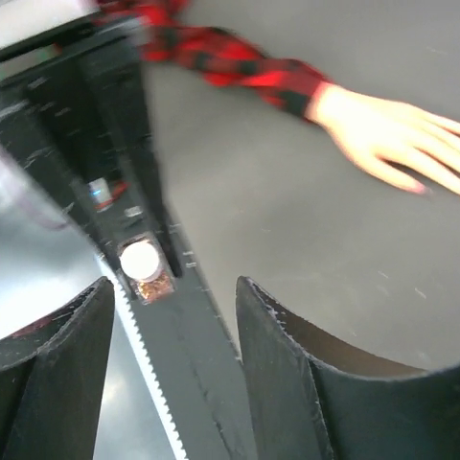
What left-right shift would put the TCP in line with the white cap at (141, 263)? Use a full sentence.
Seen from the wrist camera, the white cap at (141, 263) is offset from the fingertips by 14 millimeters left.
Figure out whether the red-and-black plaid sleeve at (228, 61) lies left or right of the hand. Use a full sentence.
Relative to my fingers, the red-and-black plaid sleeve at (228, 61) is on my right.
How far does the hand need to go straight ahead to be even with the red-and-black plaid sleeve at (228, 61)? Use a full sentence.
Only counting the approach direction, the red-and-black plaid sleeve at (228, 61) is forward of the fingertip plane by 415 millimeters.
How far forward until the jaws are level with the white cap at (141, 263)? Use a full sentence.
Along the tool axis, the white cap at (141, 263) sits beyond the tool tip by 10 millimeters.
